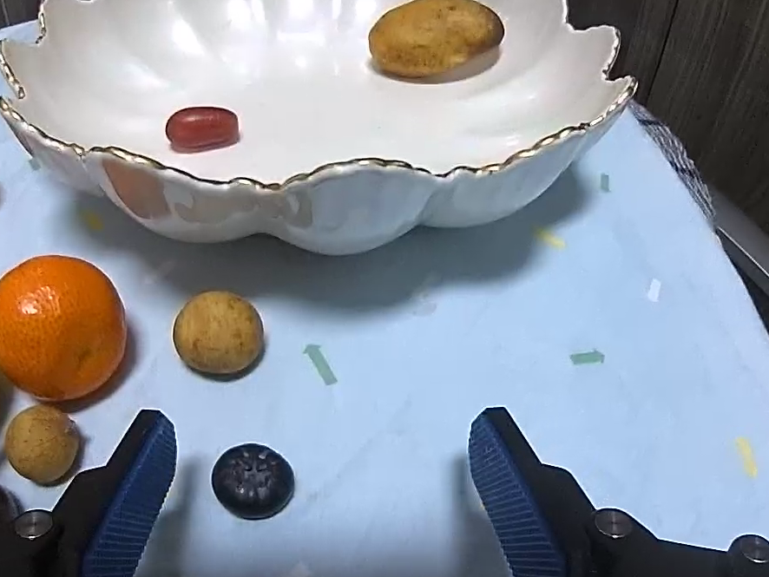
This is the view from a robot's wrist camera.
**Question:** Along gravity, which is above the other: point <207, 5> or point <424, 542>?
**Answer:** point <207, 5>

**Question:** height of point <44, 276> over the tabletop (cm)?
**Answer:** 4.0 cm

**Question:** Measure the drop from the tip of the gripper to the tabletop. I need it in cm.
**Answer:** 2.2 cm

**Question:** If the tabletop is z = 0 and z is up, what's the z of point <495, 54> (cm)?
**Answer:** 2.6 cm

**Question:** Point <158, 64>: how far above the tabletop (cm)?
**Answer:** 1.7 cm

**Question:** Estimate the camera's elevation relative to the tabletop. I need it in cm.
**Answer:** 14.1 cm

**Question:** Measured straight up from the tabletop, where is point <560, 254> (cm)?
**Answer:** 0.0 cm

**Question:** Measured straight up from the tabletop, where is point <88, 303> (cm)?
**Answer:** 3.2 cm

